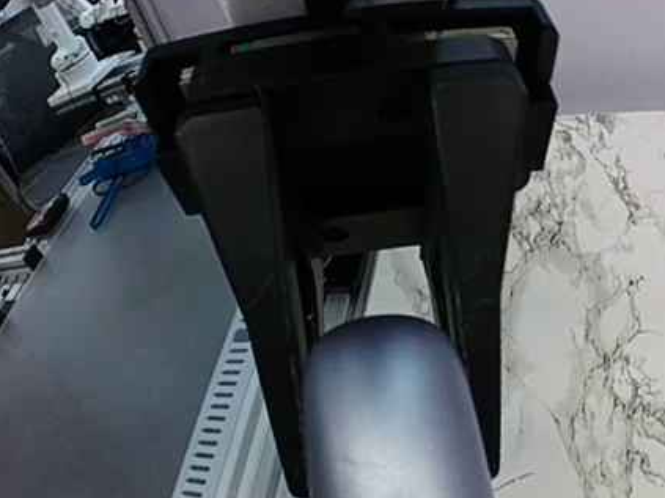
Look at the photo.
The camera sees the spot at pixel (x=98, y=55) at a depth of 131.9 cm.
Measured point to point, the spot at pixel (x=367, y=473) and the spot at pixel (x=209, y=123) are 7.2 cm apart.
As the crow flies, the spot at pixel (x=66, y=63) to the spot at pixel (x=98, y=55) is 20.0 cm.
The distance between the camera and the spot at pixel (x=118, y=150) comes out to 78.3 cm.
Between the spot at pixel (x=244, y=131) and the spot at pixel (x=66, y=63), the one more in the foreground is the spot at pixel (x=244, y=131).
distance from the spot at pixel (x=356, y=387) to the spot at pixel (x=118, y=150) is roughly 79.9 cm
